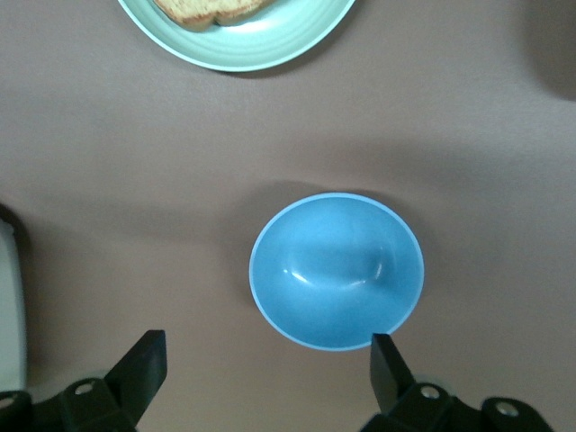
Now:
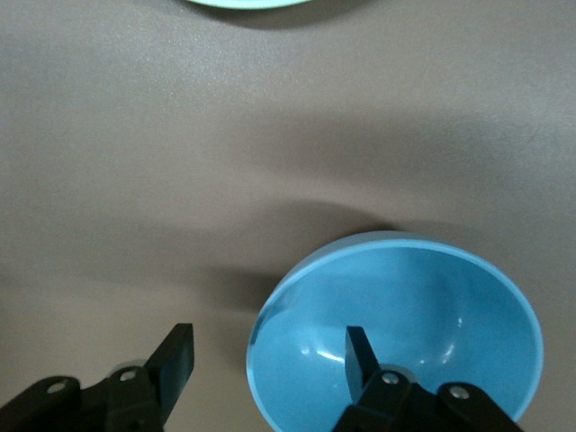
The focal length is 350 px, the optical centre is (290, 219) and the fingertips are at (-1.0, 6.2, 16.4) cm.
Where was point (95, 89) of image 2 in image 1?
[151, 118]
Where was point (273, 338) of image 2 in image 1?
[264, 261]
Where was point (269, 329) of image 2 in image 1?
[262, 255]
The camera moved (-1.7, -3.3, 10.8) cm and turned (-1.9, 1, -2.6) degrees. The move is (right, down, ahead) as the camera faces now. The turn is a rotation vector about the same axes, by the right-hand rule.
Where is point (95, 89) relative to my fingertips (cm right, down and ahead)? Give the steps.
In image 1: (151, 118)
Lens distortion: small
Without the rotation = (151, 118) rotated by (1.9, -1, 2.6) degrees = (147, 98)
Parallax in x = 147 - 95 = 52 px
Pixels from centre = 147 - 290 = -143 px
Depth = (focal length * move right - pixels from centre * move ahead) / parallax = (350 * (-1.7) - (-143) * 10.8) / 52 = (-595 - (-1544.4)) / 52 = 949.4 / 52 = 18.3 cm
Right of the camera ≈ -10.4 cm
Down from the camera ≈ -6.9 cm
Offset = (right, down, depth) - fingertips = (-10.4, -6.9, 18.3) - (-1.0, 6.2, 16.4) = (-9.4, -13.1, 1.9) cm
Would closing now pinch that exact spot? no
